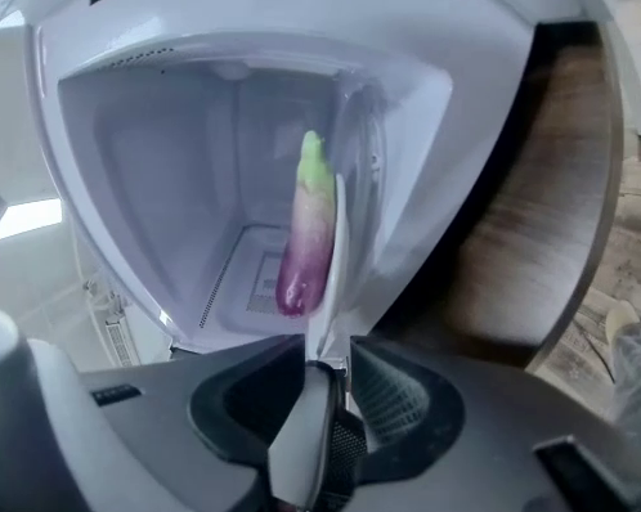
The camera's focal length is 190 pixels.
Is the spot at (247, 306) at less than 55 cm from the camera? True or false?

True

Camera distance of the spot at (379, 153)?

11.2 cm

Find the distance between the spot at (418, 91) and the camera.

6.2 cm

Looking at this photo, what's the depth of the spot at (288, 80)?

21.4 cm

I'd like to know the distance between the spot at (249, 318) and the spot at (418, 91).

30.8 cm

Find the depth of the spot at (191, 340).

22.0 cm

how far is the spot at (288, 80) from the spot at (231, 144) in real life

13.3 cm

